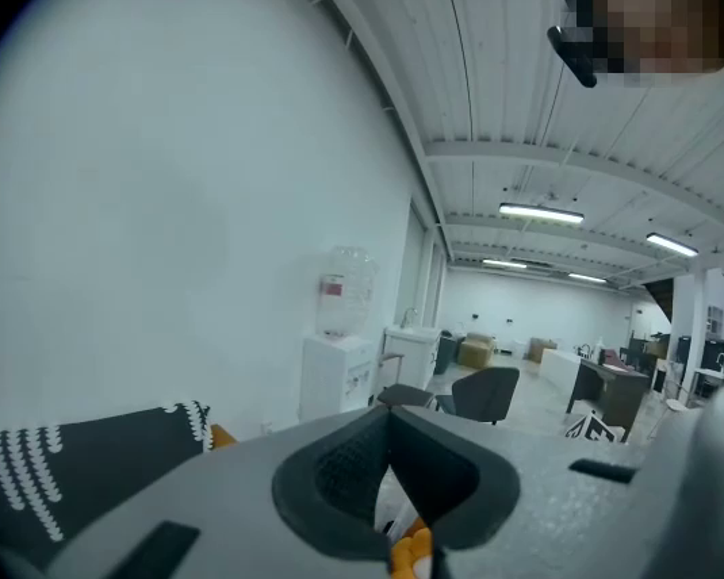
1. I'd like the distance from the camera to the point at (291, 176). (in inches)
About 32.9 in.
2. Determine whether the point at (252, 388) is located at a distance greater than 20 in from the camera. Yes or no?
Yes.
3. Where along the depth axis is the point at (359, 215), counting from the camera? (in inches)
About 53.4 in.
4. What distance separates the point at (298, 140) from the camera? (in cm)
About 82.0 cm.
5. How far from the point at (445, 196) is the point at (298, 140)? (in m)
About 2.800 m.
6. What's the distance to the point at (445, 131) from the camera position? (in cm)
About 170.8 cm.
